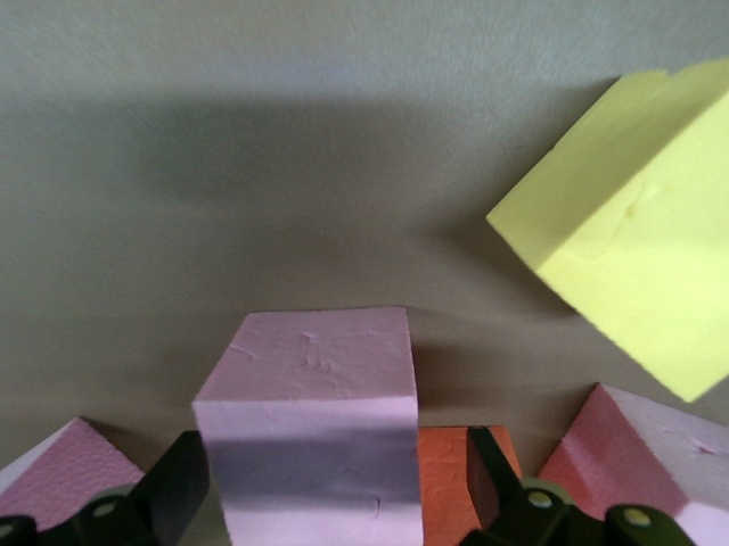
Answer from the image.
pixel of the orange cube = [443, 472]
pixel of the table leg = Not visible.
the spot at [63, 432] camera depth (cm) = 19
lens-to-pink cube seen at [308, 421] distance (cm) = 12
